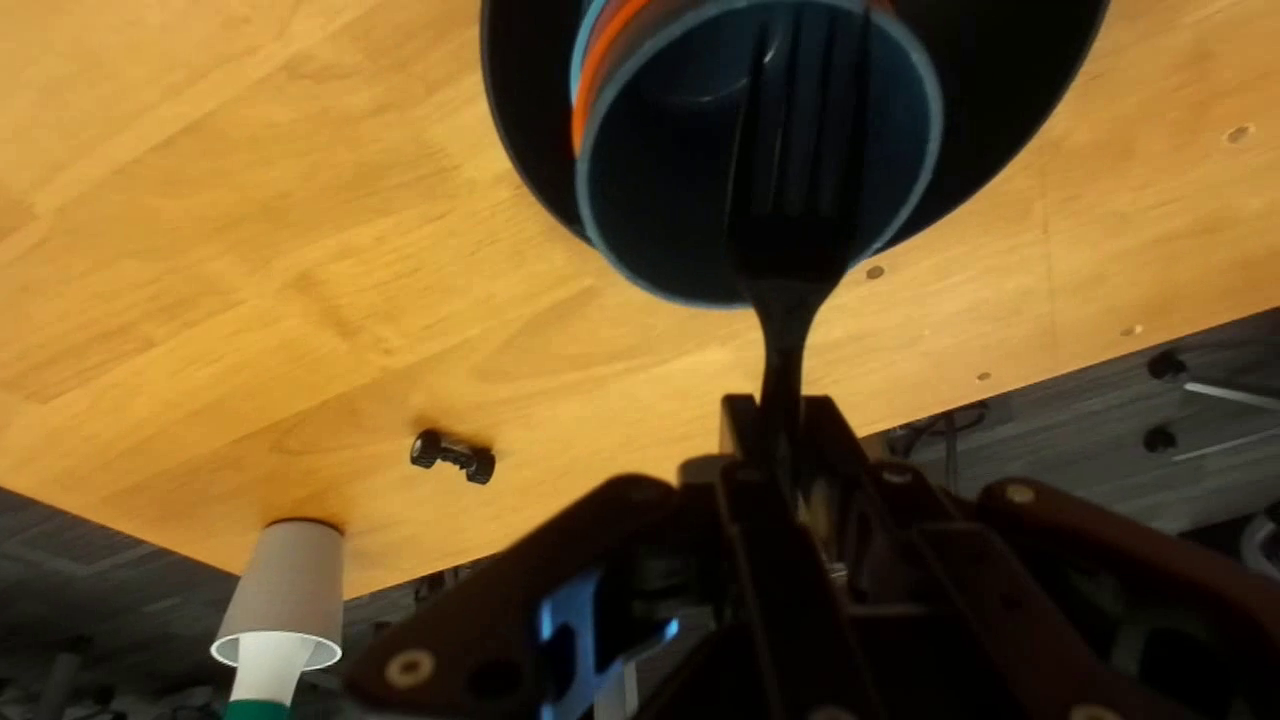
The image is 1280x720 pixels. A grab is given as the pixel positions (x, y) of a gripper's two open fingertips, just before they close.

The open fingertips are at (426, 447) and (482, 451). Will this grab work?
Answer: No

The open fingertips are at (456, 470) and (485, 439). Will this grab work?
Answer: Yes

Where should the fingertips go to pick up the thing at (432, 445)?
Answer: [[438, 467], [477, 432]]

